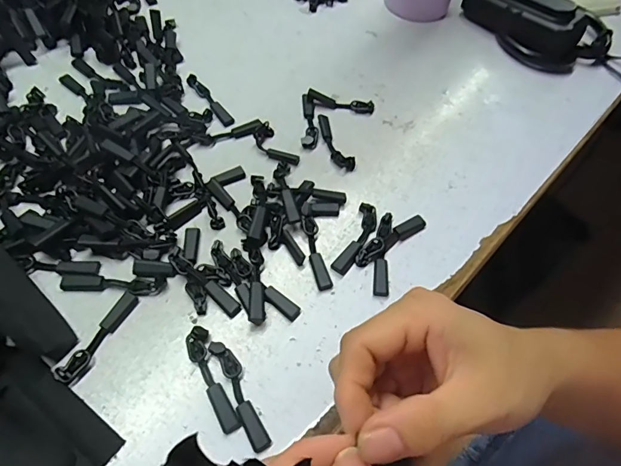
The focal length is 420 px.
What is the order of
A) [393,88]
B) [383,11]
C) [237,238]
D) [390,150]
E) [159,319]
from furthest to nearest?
[383,11], [393,88], [390,150], [237,238], [159,319]

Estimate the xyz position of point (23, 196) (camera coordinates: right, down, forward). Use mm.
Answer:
(-190, -24, 280)

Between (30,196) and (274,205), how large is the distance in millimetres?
162

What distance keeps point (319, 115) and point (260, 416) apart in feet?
0.719

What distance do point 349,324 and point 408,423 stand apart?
0.091 m

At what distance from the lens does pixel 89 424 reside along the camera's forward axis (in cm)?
21.4

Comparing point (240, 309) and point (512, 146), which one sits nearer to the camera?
point (240, 309)

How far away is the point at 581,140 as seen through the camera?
33.8 cm

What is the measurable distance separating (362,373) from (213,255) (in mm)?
126

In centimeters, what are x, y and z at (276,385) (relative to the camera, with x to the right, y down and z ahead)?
(-1.8, 8.3, 23.0)

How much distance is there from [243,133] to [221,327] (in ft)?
0.489

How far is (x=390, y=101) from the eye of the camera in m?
0.350

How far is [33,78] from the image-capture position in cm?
34.1

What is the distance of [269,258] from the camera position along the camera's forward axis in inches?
10.65

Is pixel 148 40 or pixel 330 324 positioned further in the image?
pixel 148 40

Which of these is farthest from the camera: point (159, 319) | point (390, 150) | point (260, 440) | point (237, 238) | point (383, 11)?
point (383, 11)

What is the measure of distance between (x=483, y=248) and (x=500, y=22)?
23.7 centimetres

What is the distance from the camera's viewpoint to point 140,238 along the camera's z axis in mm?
263

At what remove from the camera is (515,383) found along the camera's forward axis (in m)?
0.173

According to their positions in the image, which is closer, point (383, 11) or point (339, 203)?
point (339, 203)

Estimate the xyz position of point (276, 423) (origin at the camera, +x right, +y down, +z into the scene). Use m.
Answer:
(-0.018, 0.099, 0.220)

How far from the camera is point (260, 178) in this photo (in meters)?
0.298

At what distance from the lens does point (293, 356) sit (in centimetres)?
23.9
